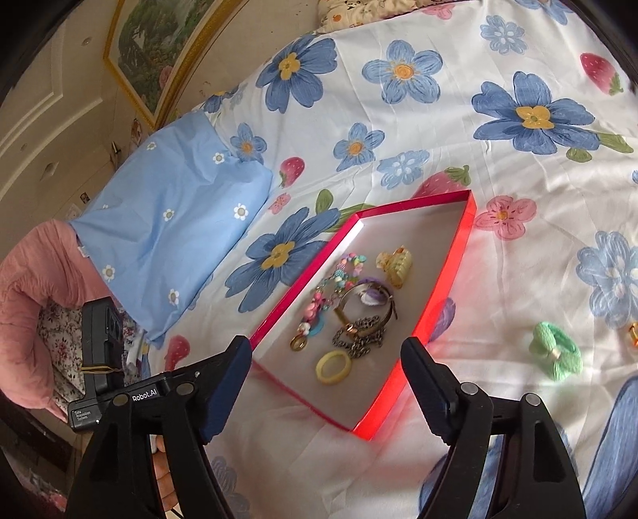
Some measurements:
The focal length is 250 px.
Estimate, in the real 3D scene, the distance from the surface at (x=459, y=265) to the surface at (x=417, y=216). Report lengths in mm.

Approximately 132 mm

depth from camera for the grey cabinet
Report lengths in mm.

Not found

